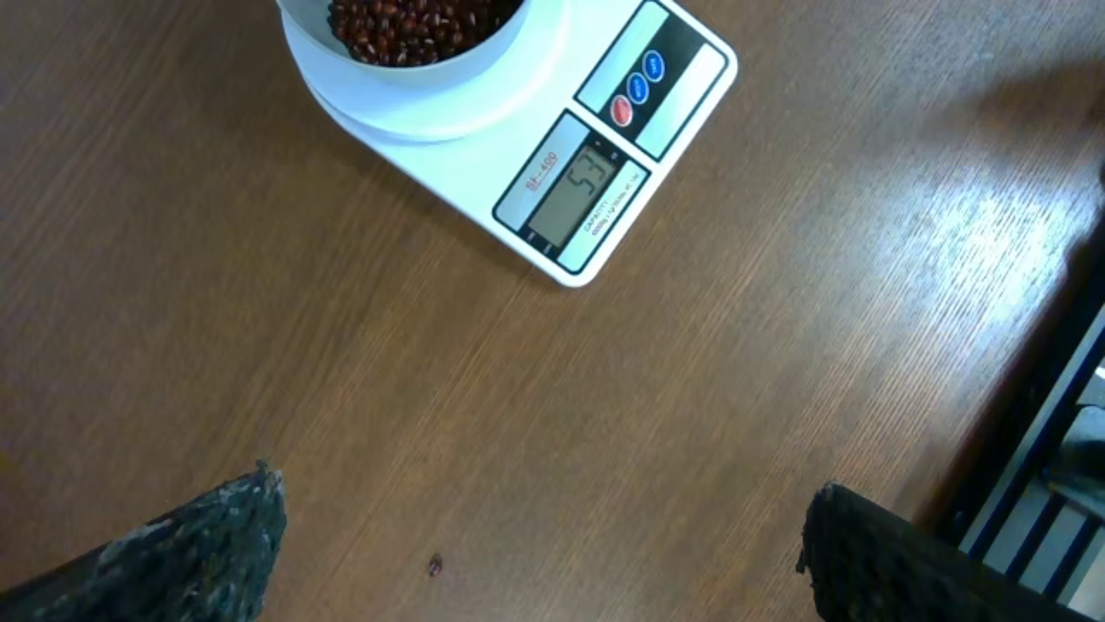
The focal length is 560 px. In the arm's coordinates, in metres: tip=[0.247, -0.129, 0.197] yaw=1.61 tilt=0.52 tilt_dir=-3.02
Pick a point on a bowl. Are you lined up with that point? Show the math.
Bowl: pixel (408, 76)
Where the gripper would land: (568, 397)
Error right in the picture ≈ -0.070 m
Error up in the picture ≈ 0.146 m
Picture right, in the arm's axes = (cos(yaw), sin(yaw)) = (cos(1.61), sin(1.61)) = (-0.039, 0.999)
Picture up, in the arm's axes = (-sin(yaw), cos(yaw)) = (-0.999, -0.039)
Move = error right × picture right + error up × picture up = -0.070 × (-0.039, 0.999) + 0.146 × (-0.999, -0.039) = (-0.143, -0.076) m
New position = tip + move = (0.247, -0.129) + (-0.143, -0.076) = (0.104, -0.205) m
Distance to move = √((-0.143)² + (-0.076)²) = 0.162 m
Lined up (within 0.02 m)? 0.162 ≥ 0.02, so no
